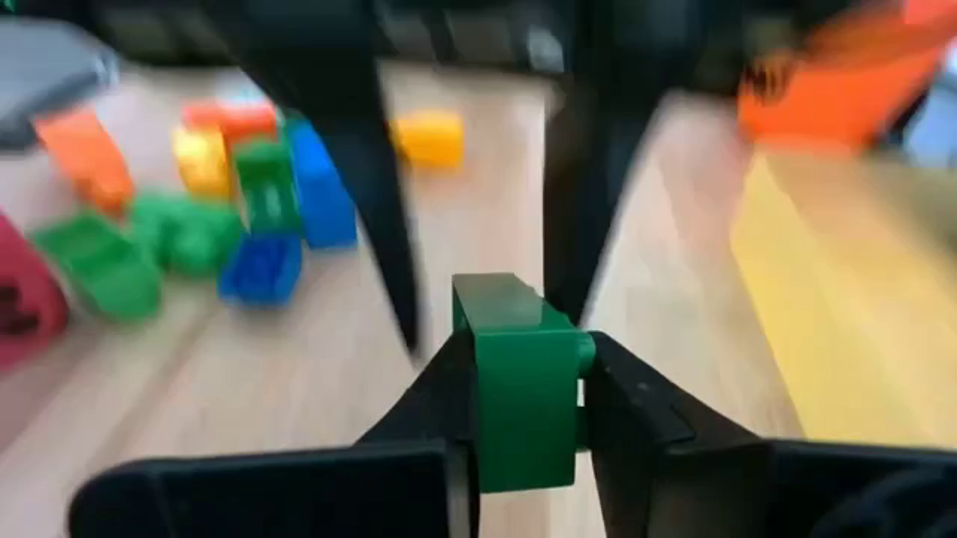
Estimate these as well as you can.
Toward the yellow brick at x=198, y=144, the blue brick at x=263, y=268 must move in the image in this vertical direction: up.
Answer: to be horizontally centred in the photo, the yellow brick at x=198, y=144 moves right.
